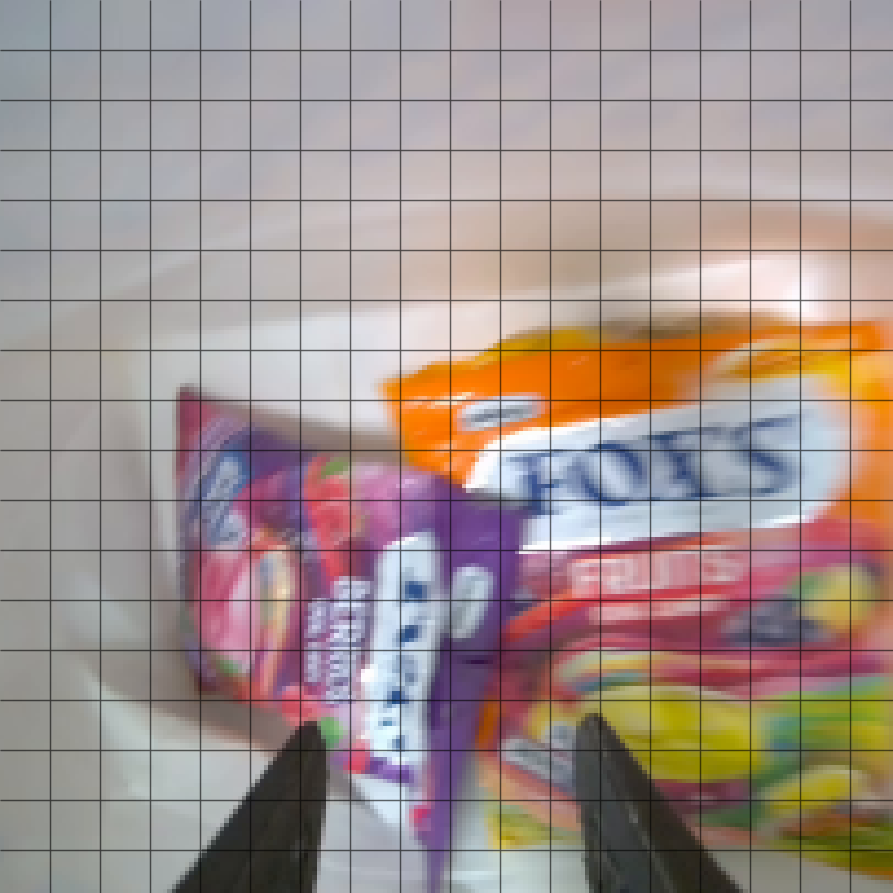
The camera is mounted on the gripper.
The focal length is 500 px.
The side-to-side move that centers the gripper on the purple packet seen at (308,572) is 53 millimetres to the left.
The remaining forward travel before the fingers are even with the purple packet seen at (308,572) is 92 millimetres.
